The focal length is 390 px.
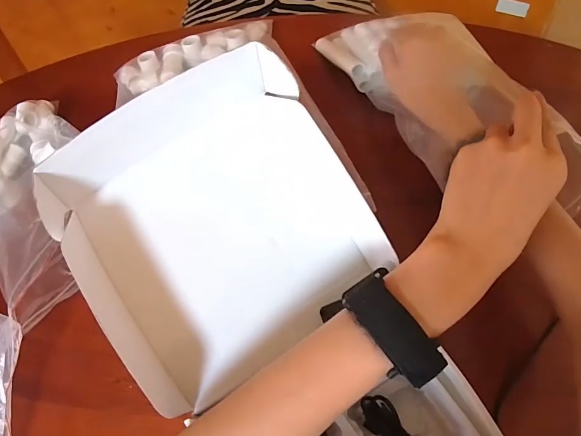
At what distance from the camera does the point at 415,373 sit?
0.574ft

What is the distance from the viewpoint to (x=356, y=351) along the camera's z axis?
185mm

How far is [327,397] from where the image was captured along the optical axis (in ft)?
0.601

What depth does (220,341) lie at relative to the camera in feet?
0.840

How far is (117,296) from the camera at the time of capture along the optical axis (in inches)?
9.57

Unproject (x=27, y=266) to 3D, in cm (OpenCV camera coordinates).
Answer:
(-25.6, 3.6, 31.1)

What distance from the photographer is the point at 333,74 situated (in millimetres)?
476

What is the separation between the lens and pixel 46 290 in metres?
0.351

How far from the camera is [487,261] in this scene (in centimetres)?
18.7

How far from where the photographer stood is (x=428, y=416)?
26.9 centimetres
